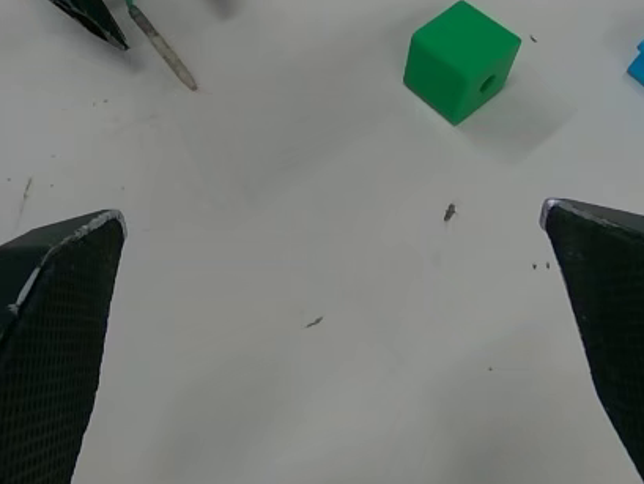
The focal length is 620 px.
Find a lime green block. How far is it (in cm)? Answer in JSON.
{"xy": [462, 54], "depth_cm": 22.3}
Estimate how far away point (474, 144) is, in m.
0.232
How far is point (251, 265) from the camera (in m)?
0.208
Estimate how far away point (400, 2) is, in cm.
27.5
